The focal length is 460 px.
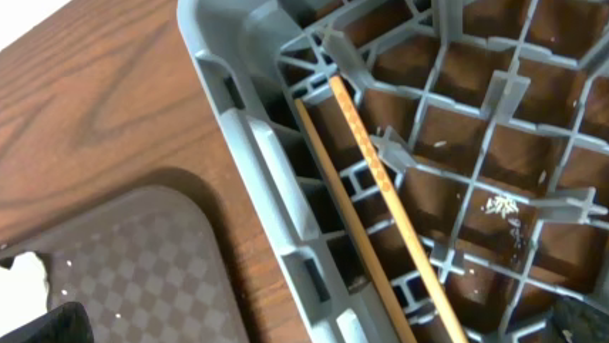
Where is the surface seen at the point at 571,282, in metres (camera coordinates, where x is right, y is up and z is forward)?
(0.139, -0.058, 0.238)

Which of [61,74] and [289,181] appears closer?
[289,181]

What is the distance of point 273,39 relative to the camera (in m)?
0.268

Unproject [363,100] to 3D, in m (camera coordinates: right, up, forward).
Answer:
(0.036, 0.043, 0.279)

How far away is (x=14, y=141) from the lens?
368 millimetres

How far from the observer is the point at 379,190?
258 millimetres

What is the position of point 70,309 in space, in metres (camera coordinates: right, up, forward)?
(-0.044, -0.026, 0.087)

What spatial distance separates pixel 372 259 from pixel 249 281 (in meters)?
0.088

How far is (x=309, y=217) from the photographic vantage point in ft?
0.695

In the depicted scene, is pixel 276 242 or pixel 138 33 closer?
pixel 276 242

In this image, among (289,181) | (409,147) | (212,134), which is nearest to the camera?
(289,181)

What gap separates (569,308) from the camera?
0.280 ft

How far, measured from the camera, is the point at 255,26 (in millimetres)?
249

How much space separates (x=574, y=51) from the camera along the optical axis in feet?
0.806

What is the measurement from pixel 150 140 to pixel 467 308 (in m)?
0.234

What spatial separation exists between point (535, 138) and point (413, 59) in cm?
8.2

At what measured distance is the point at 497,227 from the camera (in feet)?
0.820

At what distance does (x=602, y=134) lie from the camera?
239mm

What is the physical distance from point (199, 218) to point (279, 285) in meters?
0.068

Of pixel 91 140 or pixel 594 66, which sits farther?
pixel 91 140

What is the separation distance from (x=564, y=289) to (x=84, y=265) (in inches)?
12.04

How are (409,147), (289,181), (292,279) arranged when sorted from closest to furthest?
1. (292,279)
2. (289,181)
3. (409,147)

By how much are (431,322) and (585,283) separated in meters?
0.081
